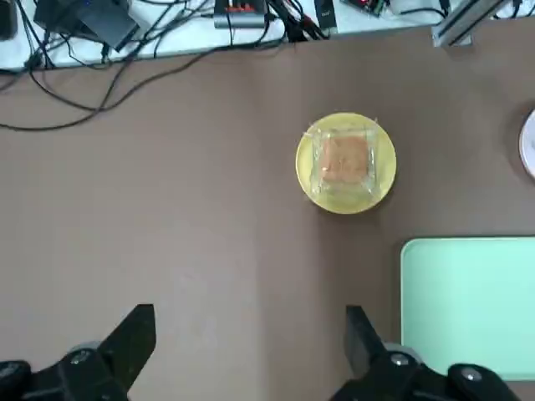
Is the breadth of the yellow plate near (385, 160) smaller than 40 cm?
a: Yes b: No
a: Yes
